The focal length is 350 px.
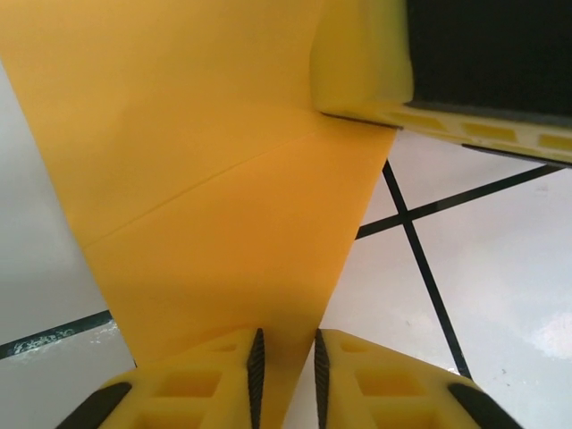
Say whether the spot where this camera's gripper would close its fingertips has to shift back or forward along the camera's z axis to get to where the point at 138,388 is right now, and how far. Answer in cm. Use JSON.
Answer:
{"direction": "back", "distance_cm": 3.1}

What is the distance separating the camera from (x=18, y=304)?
0.107 m

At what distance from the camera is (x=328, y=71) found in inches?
3.22

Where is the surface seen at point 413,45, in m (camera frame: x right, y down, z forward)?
(0.018, -0.023, 0.048)

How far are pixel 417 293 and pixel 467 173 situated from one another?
2.03 inches

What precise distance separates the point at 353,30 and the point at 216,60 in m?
0.067

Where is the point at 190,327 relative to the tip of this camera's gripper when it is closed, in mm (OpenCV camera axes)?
(-30, -1, 12)

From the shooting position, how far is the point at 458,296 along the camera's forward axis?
12.7 centimetres

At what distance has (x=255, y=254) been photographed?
11.0 cm

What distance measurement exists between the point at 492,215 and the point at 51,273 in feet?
0.514

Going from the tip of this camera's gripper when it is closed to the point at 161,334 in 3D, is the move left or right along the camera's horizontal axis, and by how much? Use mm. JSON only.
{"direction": "left", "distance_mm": 39}

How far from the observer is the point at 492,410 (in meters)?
0.056

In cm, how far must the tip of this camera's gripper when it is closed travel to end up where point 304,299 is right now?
1.9

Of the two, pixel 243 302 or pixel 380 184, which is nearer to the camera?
pixel 243 302

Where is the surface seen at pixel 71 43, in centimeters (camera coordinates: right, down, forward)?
(-6.8, -5.5, 11.1)

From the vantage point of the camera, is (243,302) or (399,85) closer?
(399,85)

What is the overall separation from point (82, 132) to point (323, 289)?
0.295ft

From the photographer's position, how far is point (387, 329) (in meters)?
0.122

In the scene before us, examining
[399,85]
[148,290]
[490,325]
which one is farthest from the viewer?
[490,325]

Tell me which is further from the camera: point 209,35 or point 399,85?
point 209,35

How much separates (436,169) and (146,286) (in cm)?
11.2

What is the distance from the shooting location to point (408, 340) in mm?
122

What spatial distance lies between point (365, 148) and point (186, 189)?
0.194ft

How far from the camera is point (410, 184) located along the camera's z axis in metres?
0.133

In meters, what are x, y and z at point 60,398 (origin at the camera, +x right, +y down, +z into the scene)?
(-0.067, 0.054, 0.104)

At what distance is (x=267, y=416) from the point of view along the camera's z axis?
0.352 feet

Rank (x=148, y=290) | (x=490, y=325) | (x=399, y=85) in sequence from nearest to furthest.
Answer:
(x=399, y=85) < (x=148, y=290) < (x=490, y=325)
